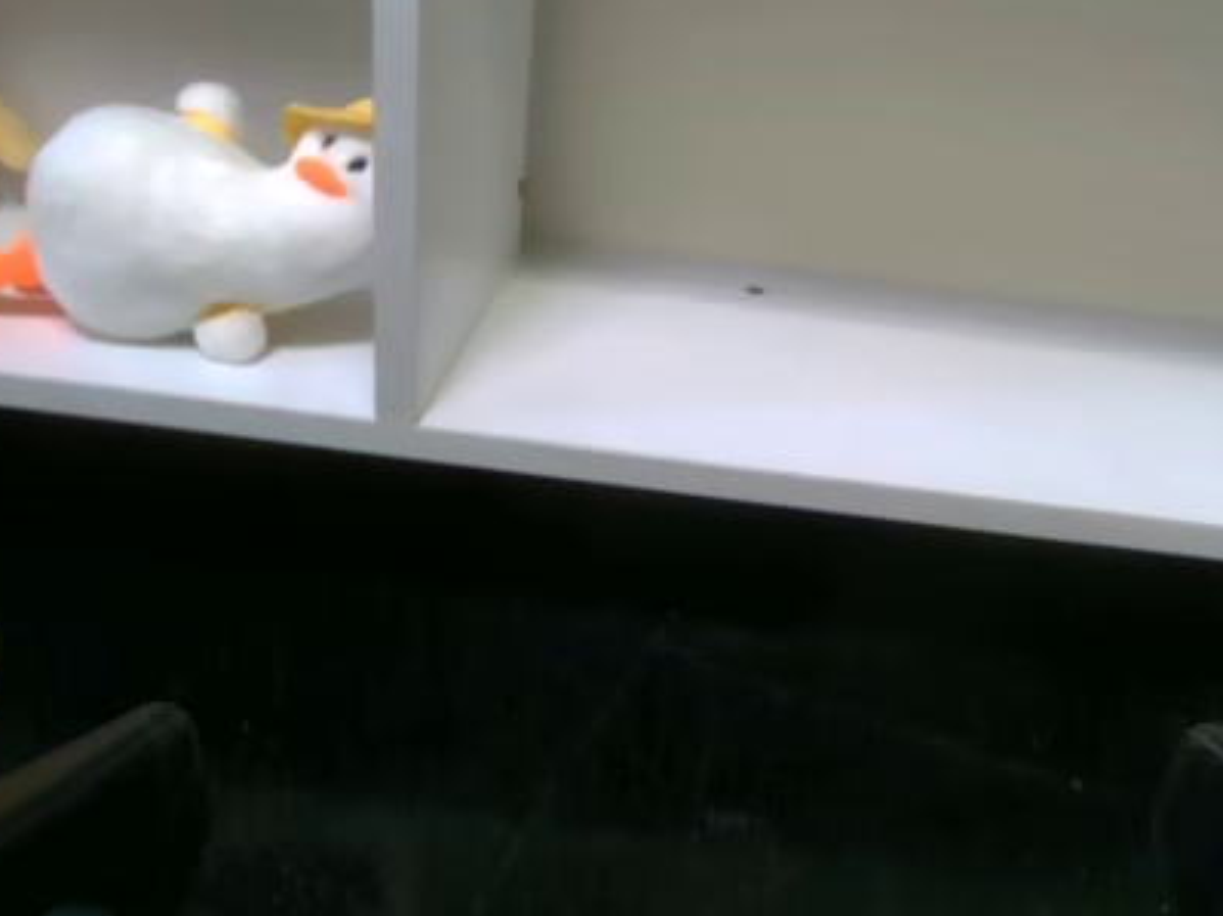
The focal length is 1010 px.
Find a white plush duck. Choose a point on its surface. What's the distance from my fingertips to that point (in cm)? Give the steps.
Where the fingertips would meet: pixel (687, 731), depth ≈ 9.9 cm
White plush duck: pixel (188, 240), depth ≈ 32.1 cm
Forward = object depth - fingertip depth = 32.1 - 9.9 = 22.2 cm
Right of the fingertips ≈ -15.9 cm
Down from the fingertips ≈ -8.9 cm
Distance = sqrt(forward^2 + right^2 + down^2) = sqrt(22.2^2 + (-15.9)^2 + (-8.9)^2) = 28.7 cm
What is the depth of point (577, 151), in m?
0.471
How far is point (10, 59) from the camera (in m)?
0.437
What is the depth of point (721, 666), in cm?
37.0
